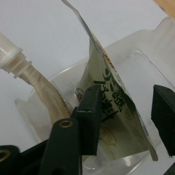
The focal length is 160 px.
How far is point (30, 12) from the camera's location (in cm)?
32.7

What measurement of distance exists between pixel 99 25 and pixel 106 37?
1.22 inches

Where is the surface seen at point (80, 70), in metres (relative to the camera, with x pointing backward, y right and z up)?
(-0.247, -0.009, 0.026)

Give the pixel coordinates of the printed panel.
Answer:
(112, 95)

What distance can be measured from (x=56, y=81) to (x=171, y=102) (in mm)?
182

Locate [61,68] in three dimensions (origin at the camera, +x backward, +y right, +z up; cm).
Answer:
(-28.2, -4.3, 3.3)

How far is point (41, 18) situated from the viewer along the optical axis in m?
0.32

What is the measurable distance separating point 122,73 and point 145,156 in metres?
0.14

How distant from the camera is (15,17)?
0.32 m

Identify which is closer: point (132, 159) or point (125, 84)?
point (132, 159)

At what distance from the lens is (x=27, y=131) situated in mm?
242

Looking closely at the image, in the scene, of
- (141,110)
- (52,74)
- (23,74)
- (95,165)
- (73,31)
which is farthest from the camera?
(73,31)

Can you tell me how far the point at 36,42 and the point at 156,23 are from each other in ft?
0.82

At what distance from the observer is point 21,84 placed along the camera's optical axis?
0.884 ft

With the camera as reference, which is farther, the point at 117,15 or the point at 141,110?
the point at 117,15

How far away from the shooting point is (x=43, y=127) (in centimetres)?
24.4

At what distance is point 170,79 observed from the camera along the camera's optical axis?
0.27m

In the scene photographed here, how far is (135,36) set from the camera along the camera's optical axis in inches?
10.15
